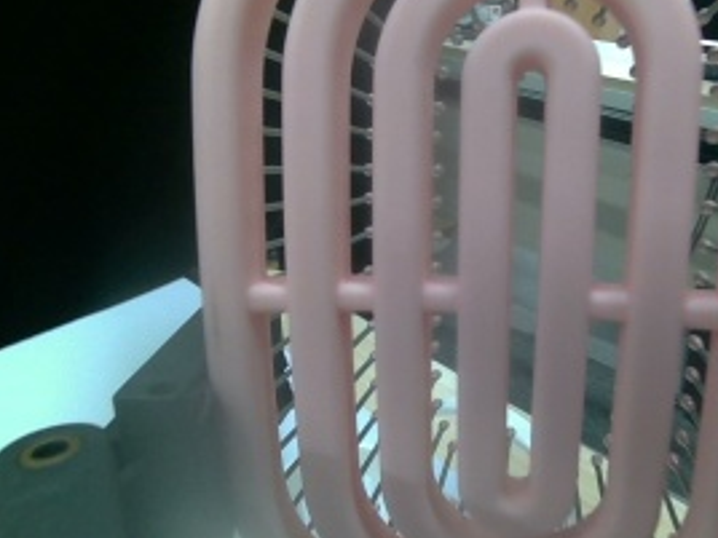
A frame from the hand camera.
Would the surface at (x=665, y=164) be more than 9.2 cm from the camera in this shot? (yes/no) No
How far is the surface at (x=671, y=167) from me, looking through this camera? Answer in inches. 2 in
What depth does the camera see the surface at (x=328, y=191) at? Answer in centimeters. 7 cm
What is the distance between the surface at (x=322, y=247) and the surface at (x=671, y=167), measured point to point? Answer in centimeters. 4 cm
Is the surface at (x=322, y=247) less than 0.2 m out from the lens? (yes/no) Yes
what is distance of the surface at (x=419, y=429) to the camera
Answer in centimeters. 7 cm
